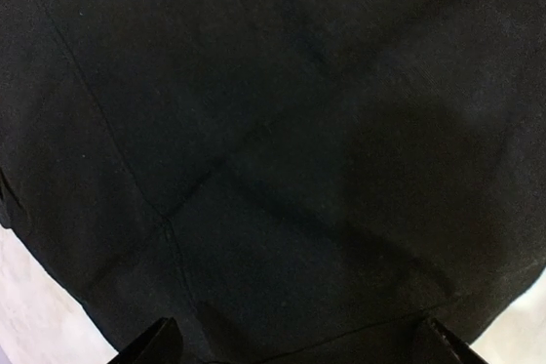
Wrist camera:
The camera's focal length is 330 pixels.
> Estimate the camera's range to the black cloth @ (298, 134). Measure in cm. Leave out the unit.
10.5
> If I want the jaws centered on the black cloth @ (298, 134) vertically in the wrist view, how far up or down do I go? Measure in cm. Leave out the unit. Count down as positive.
-5.2
